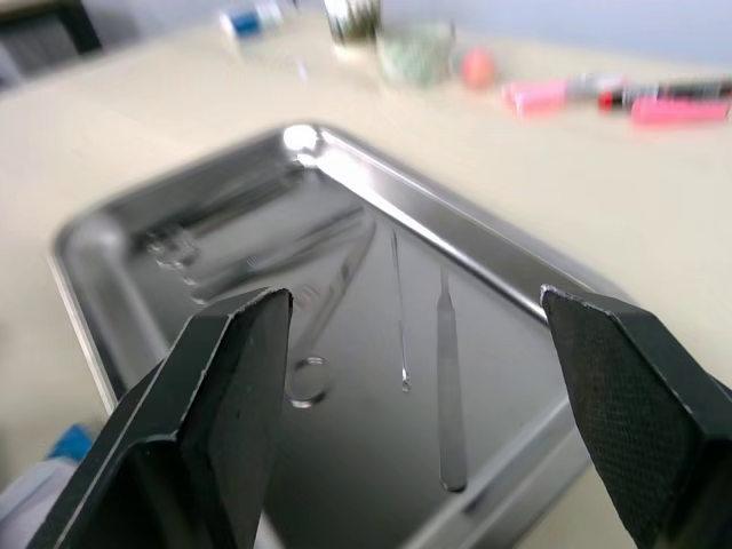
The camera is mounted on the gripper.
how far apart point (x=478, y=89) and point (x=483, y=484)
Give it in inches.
around 16.0 inches

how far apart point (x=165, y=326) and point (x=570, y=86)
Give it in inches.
around 14.9 inches

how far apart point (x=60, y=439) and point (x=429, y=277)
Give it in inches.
around 8.0 inches

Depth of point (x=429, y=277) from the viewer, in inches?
around 10.5 inches

